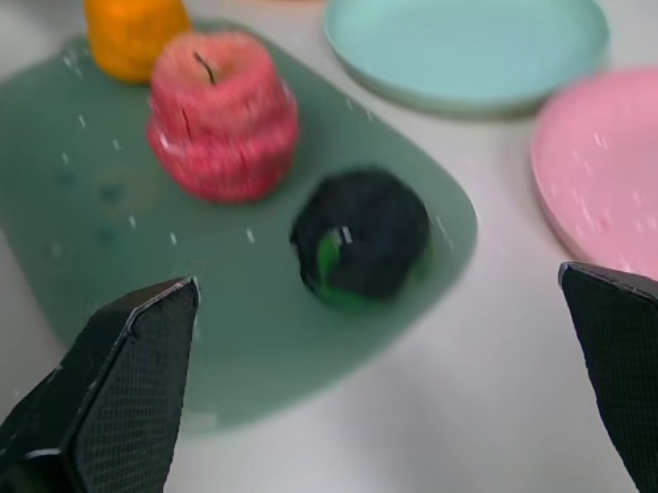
Taking depth into account, the surface at [495, 345] and the surface at [113, 1] are 0.289 metres apart.
Between the surface at [125, 492] and the surface at [113, 1], the nearer to the camera turns out to be the surface at [125, 492].
The distance from the camera to the surface at [288, 40] is 0.392 metres.
From the lens, the surface at [612, 205] is about 0.268 metres away.
Between the surface at [495, 345] and the surface at [615, 133], the more distant from the lens is the surface at [615, 133].
The camera is separated from the surface at [237, 96] by 0.238 metres.
The surface at [288, 40] and the surface at [615, 133] are 0.234 metres apart.
